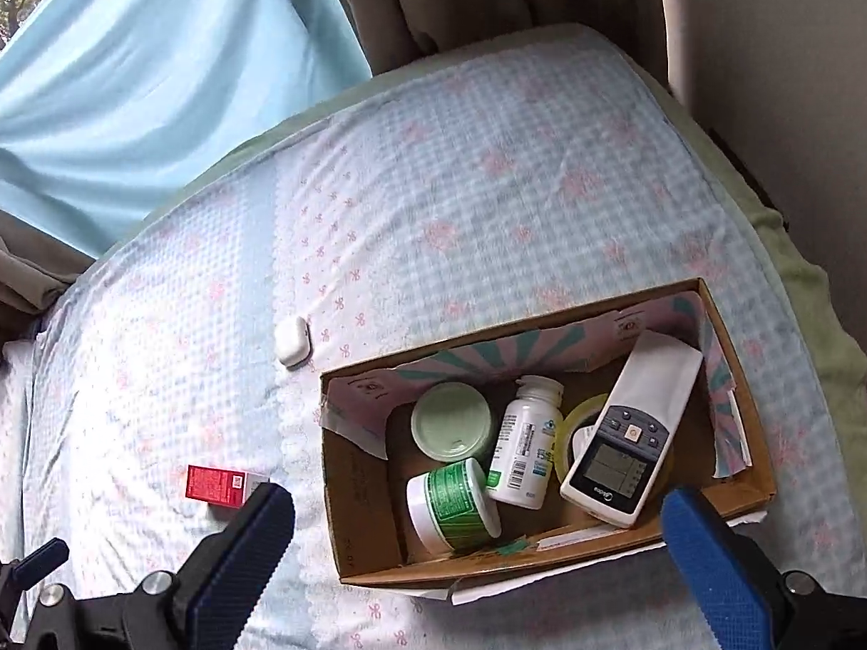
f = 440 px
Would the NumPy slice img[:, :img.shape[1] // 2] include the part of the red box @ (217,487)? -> Yes
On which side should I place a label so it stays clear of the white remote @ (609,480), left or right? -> Left
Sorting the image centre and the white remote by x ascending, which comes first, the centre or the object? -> The centre
